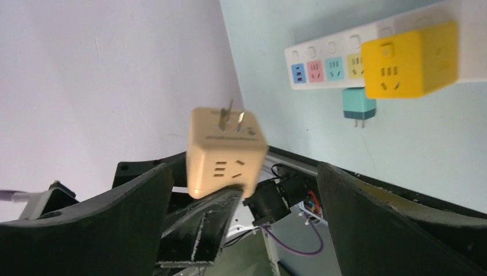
Sweeping across the picture rightward, which of the teal charger or the tan plug gets touched last?
The teal charger
For the teal charger to stay on its side of the gripper but get farther away, must it move left or right in the camera's view?
Right
Which is safer from a crop that removes the bottom part of the photo, the tan plug or the power strip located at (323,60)?
The power strip
Tearing strips off a print of this image starting at its top, which of the power strip or the tan plug is torn away first?
The power strip
In image coordinates where x increases rightward, what sign, negative or positive, does the horizontal displacement from the power strip to the tan plug have?
Negative
Which direction, left or right, in the camera's frame, would you tell someone to slide the power strip so it sits level with the gripper side to side?
Left
